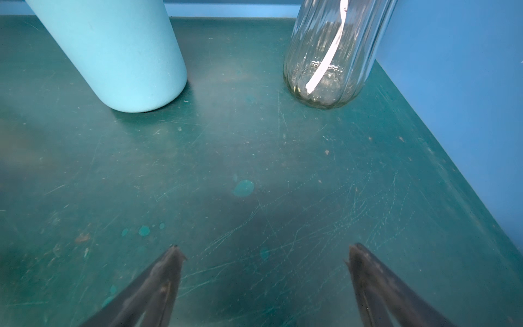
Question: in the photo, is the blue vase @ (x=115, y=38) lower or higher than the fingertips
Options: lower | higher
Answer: higher

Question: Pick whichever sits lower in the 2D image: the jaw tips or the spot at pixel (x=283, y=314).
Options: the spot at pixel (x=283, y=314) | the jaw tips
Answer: the spot at pixel (x=283, y=314)

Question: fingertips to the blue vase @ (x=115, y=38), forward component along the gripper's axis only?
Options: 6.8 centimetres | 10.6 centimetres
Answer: 10.6 centimetres

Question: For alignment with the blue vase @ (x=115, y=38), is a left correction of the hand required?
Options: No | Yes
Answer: Yes

